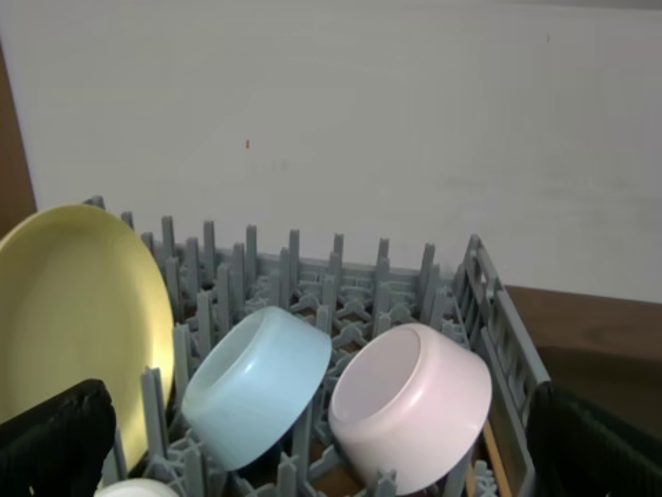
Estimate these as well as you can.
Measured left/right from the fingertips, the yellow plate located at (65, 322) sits 166 millimeters to the left.
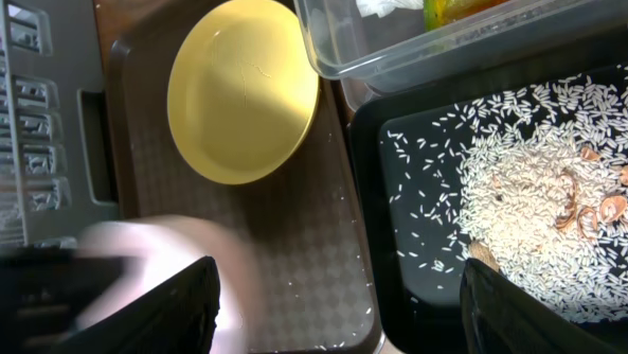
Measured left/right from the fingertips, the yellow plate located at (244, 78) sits 97 millimeters to the left.
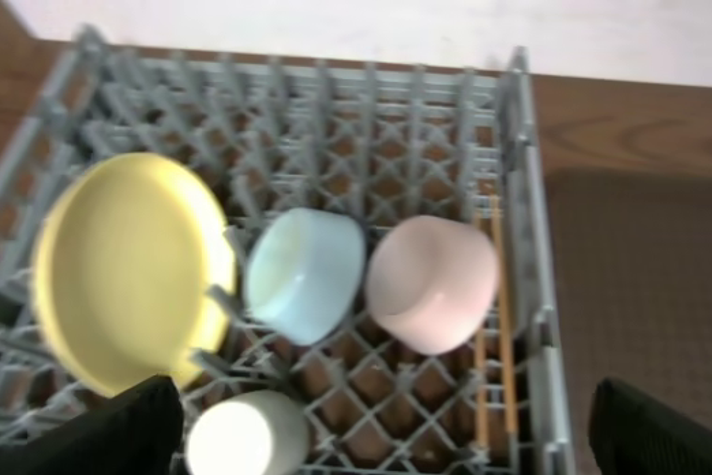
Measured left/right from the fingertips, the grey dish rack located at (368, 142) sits 13 millimeters to the left.
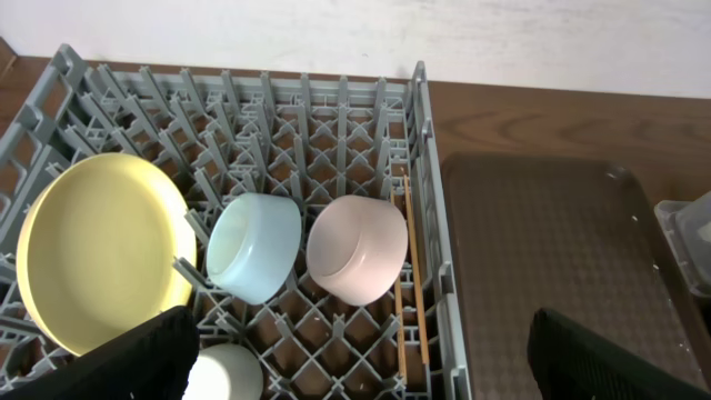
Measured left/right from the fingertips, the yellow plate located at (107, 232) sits 231 millimeters to the left.
